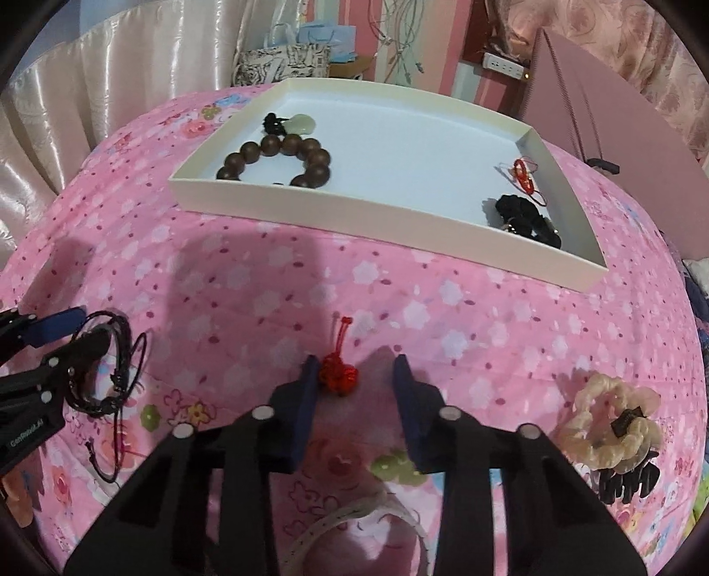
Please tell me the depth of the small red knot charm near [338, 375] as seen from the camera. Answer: 0.119 metres.
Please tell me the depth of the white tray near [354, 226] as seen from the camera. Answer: 0.164 metres.
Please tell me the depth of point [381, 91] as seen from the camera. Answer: 0.270 metres.
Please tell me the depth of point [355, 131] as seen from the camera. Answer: 0.245 metres.
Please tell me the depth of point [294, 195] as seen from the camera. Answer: 0.149 metres.
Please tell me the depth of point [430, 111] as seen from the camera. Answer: 0.279 metres.
